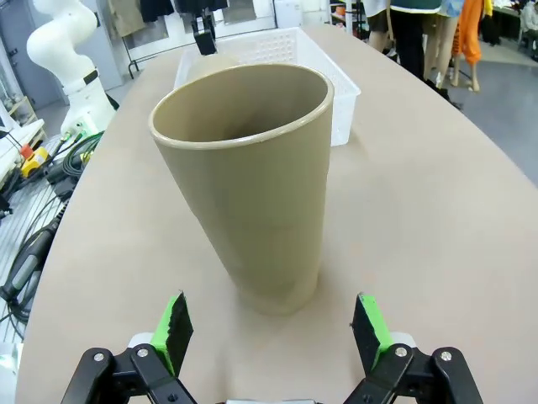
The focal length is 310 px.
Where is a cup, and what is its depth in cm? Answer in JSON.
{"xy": [253, 186], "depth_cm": 12.2}
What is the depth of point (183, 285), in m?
0.253
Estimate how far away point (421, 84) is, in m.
0.465
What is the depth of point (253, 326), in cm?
22.0
